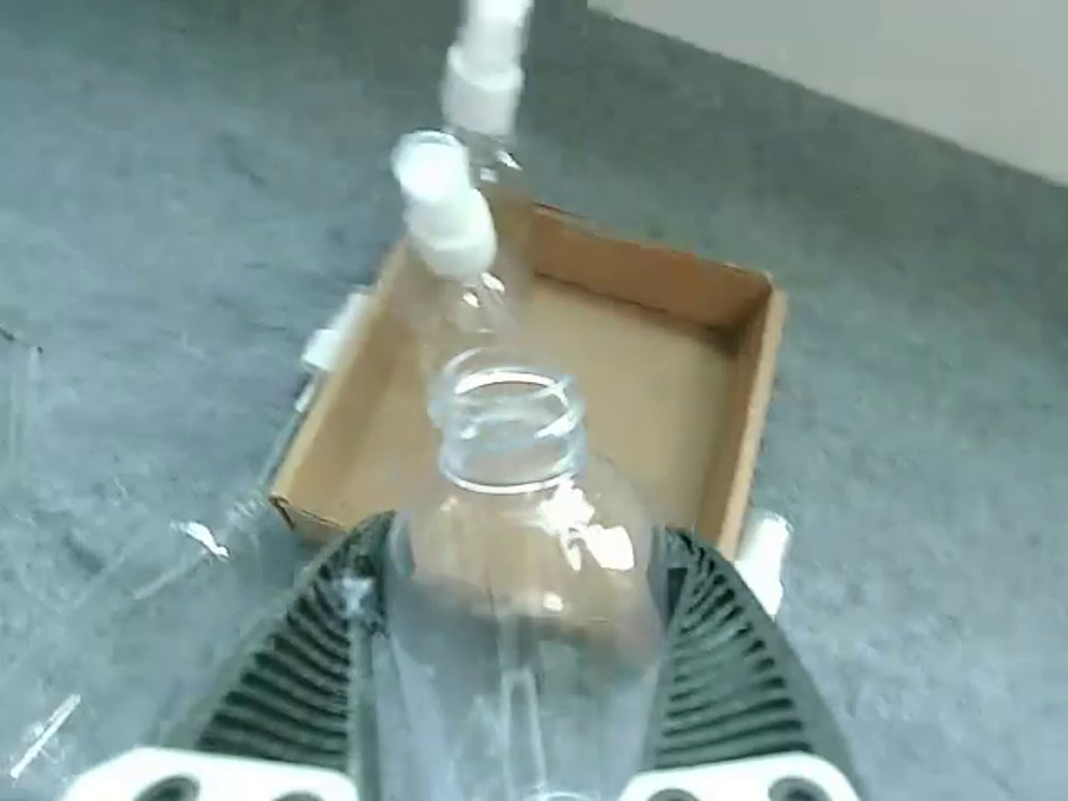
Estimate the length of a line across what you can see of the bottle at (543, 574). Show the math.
Real size ≈ 4.2 cm
Opposite edges: (384, 574), (664, 574)
Size in the image = 664 − 384 = 280 px
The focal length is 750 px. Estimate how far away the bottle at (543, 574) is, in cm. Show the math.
Distance from the camera = focal length × real size / size in the image = 750 × 4.2 / 280 = 11.2 cm
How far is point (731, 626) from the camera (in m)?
0.098
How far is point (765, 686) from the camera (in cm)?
8.8
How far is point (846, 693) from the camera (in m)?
0.273
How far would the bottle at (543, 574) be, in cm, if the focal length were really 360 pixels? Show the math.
Distance from the camera = focal length × real size / size in the image = 360 × 4.2 / 280 = 5.4 cm
